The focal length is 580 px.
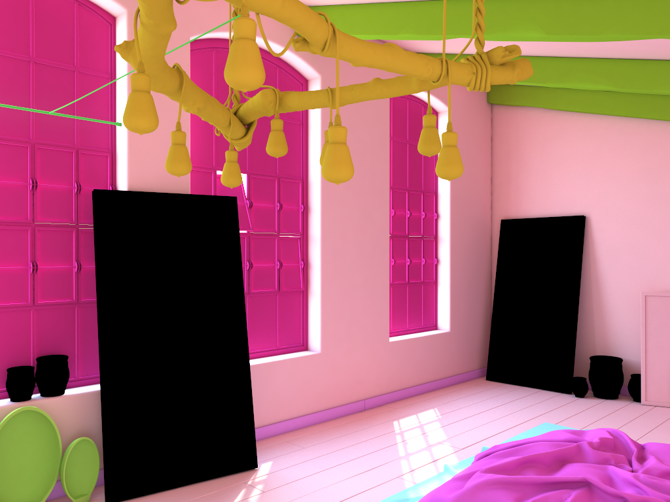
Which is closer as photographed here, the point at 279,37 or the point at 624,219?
the point at 279,37

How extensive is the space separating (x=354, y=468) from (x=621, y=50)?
416 cm

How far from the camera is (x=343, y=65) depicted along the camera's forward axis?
241 inches

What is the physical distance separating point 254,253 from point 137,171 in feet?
4.79

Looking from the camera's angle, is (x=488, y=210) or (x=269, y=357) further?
(x=488, y=210)

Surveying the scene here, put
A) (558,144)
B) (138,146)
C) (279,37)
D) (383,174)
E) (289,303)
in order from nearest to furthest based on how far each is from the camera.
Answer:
(138,146) < (279,37) < (289,303) < (383,174) < (558,144)

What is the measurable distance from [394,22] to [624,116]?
3670mm

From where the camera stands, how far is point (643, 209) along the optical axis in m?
6.87

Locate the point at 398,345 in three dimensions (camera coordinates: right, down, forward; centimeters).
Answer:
(75, 103, 680)

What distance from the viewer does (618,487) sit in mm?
3375

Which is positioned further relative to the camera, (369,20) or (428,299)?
(428,299)

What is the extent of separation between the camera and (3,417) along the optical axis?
3856mm

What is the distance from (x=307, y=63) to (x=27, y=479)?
4.29 metres

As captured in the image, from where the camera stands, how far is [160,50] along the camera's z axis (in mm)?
1870

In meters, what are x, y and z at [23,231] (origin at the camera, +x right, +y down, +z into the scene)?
(-2.22, -0.19, 4.13)

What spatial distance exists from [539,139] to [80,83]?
18.9 ft

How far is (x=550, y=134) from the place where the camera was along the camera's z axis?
766 cm

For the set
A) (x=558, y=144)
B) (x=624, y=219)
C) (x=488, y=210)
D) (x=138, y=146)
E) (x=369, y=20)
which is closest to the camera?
(x=138, y=146)

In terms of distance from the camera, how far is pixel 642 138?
687 centimetres

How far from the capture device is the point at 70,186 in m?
4.36

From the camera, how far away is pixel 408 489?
13.8 ft

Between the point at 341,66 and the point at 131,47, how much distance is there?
4440 millimetres

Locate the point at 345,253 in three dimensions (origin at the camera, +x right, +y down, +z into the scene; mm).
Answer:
(108, -40, 6155)
